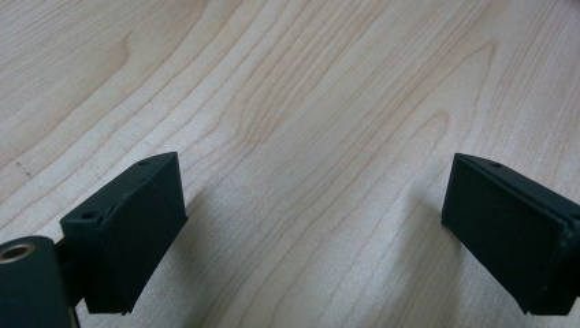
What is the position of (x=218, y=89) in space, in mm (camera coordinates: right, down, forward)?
(-29, -31, 121)

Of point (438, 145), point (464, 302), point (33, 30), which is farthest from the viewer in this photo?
point (33, 30)

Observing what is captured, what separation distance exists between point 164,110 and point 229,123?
0.03 metres

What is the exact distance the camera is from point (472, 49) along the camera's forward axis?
13.1 centimetres

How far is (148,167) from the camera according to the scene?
0.260ft

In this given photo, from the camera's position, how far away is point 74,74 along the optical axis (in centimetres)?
12.5

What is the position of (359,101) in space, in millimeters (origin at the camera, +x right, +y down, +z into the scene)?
(28, -25, 119)

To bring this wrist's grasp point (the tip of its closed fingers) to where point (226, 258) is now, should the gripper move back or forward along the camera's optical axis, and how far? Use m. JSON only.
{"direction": "back", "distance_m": 0.020}

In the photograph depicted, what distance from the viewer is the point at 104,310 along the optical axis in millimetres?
62

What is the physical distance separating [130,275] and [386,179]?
82 millimetres

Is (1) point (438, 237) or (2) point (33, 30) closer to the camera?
(1) point (438, 237)

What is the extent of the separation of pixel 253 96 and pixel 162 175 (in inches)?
2.15

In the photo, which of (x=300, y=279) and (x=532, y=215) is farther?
(x=300, y=279)

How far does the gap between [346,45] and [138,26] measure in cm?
9.6

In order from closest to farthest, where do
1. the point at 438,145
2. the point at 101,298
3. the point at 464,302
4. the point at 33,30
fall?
the point at 101,298
the point at 464,302
the point at 438,145
the point at 33,30

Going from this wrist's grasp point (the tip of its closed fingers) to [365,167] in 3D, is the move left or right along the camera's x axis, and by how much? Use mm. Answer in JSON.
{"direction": "right", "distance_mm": 18}

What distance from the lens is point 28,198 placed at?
0.334 ft

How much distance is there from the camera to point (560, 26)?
13.8 cm

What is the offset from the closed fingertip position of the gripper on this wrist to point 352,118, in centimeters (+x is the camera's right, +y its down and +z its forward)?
(1.5, -2.5, 0.2)

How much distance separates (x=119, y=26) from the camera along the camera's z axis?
136 mm

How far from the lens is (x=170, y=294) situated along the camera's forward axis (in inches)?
3.50

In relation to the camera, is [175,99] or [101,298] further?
[175,99]

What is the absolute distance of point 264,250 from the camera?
94 mm

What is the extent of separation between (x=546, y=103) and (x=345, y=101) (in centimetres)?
8.1

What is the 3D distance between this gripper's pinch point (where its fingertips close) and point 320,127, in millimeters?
21

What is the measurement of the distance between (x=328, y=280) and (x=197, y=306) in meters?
0.04

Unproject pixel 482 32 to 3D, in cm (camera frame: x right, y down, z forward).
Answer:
(8.9, -6.1, 13.6)
